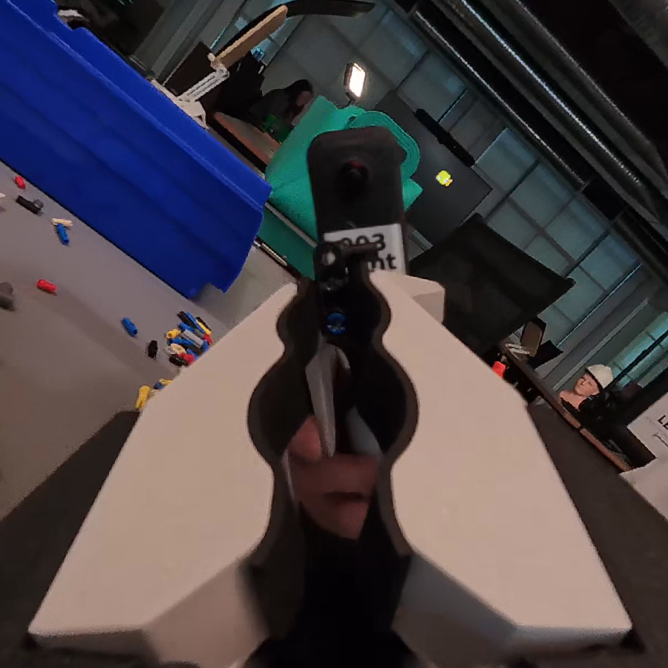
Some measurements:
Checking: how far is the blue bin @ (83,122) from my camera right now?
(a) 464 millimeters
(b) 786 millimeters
a

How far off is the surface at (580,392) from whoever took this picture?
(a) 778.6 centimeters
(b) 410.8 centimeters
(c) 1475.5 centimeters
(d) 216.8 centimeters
b

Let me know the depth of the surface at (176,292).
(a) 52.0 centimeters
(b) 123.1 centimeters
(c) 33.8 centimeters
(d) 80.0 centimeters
a

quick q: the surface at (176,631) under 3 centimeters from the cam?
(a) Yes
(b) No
b

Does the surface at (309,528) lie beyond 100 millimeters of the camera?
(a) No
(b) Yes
b

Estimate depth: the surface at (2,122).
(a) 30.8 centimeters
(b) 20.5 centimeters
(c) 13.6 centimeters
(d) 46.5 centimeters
d

